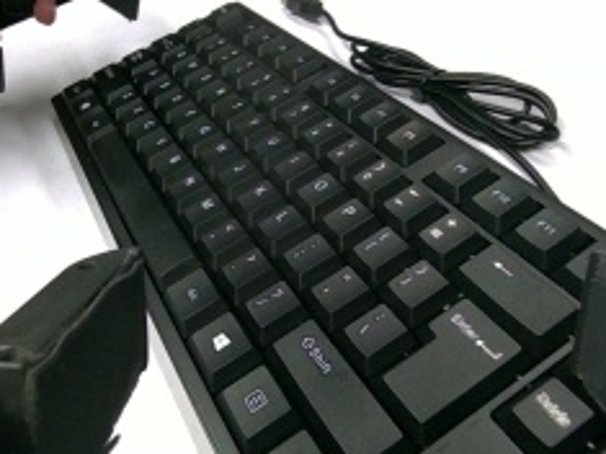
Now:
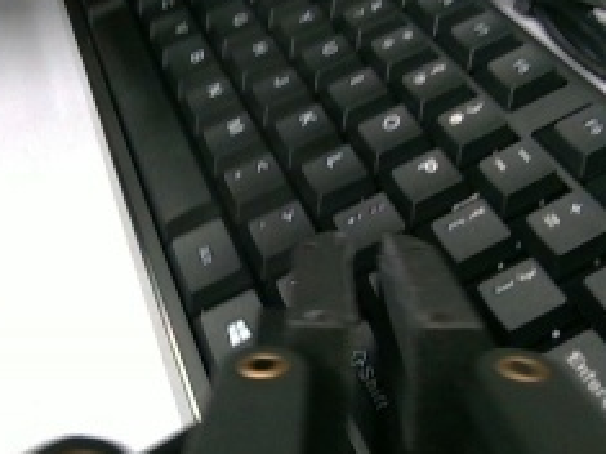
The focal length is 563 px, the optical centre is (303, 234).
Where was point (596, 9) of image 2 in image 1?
[468, 91]
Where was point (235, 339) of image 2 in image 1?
[219, 345]
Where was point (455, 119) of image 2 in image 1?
[366, 177]
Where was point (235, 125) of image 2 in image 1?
[207, 202]
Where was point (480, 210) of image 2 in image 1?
[387, 233]
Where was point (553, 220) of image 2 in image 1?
[437, 233]
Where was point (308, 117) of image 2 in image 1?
[260, 189]
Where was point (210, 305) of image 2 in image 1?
[198, 327]
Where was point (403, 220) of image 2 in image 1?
[333, 249]
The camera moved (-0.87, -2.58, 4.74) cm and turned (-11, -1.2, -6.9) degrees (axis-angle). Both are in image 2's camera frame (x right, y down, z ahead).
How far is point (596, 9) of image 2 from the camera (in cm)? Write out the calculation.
Same point in image 1: (468, 91)
Lens distortion: small
With the camera's turn undone = (468, 91) rotated by (11, 1.2, 6.9) degrees = (517, -9)
Parallax in x = 517 − 596 = -79 px
Pixels from centre = 517 − 303 = 214 px
Depth = (focal length × move right − pixels from centre × move ahead) ÷ parallax = (563 × (-0.87) − 214 × 4.74) ÷ (-79) = (-489.81 − 1014.36) ÷ (-79) = -1504.17 ÷ (-79) = 19.0 cm
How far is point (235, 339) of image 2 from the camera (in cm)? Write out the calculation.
Same point in image 1: (219, 345)
Lens distortion: small
With the camera's turn undone = (219, 345) rotated by (11, 1.2, 6.9) degrees = (226, 226)
Parallax in y = 226 − 339 = -113 px
Pixels from centre = 226 − 234 = -8 px
Depth = (focal length × move down − pixels from centre × move ahead) ÷ parallax = (563 × (-2.58) − (-8) × 4.74) ÷ (-113) = (-1452.54 − (-37.92)) ÷ (-113) = -1414.62 ÷ (-113) = 12.5 cm
